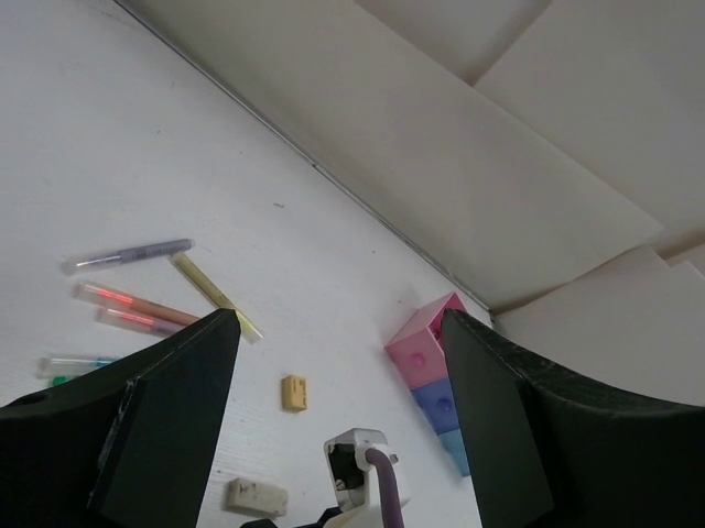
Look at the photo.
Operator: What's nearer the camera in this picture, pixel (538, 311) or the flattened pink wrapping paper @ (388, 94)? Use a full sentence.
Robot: I don't see any flattened pink wrapping paper in this image.
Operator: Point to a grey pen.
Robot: (127, 255)
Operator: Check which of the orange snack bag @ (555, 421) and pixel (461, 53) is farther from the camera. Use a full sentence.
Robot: I don't see the orange snack bag anywhere in the frame.
